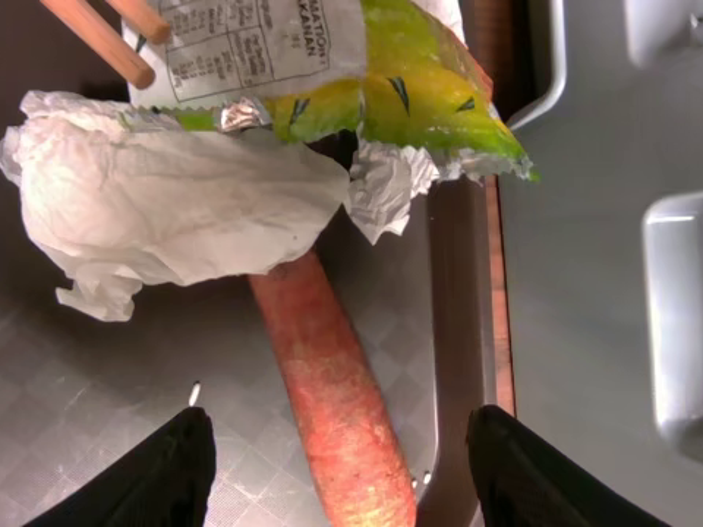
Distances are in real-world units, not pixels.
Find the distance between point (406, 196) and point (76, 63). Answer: 10.2 cm
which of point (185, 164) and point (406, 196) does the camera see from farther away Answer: point (406, 196)
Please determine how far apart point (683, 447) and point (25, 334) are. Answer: 17.6 cm
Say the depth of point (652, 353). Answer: 12.4 cm
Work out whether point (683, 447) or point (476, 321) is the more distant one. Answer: point (476, 321)
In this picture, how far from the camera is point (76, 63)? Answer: 13.3 cm
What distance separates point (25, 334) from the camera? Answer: 13.0 cm
